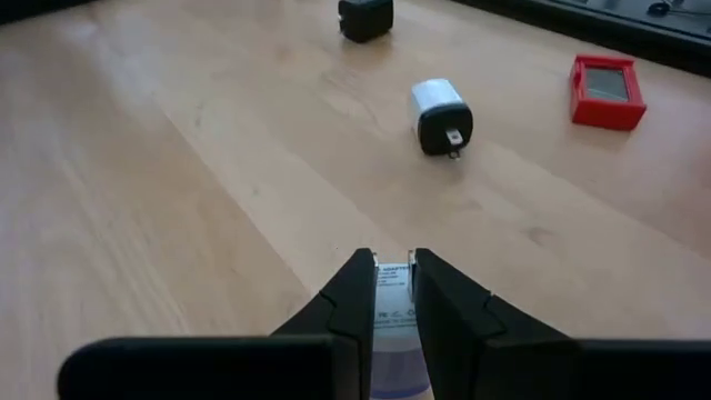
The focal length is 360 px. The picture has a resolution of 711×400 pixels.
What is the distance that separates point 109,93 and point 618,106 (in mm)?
360

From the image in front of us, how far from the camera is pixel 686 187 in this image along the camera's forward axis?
182 millimetres

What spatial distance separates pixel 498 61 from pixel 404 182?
0.512 ft

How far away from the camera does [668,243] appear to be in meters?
0.159

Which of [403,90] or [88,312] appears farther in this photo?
[403,90]

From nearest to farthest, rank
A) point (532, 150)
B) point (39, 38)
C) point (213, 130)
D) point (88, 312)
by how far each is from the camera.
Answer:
point (88, 312) → point (532, 150) → point (213, 130) → point (39, 38)

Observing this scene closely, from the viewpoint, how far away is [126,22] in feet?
1.301

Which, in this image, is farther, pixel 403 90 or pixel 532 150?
pixel 403 90

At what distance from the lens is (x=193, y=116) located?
0.839 ft

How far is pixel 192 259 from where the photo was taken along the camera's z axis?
6.70 inches

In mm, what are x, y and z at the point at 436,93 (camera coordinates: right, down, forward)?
(44, -61, 201)

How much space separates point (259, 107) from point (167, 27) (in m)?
0.212

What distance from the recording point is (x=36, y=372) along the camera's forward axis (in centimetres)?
13.8

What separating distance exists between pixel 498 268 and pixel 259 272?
10.6 centimetres

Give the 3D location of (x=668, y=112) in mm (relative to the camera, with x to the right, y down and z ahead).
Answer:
(195, -56, 224)

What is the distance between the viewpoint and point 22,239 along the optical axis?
0.186m

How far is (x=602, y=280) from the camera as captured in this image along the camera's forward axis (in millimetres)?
149

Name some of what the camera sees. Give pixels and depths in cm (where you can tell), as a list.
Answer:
- white-and-black plug [442, 115]: 19.1 cm
- black adapter [364, 17]
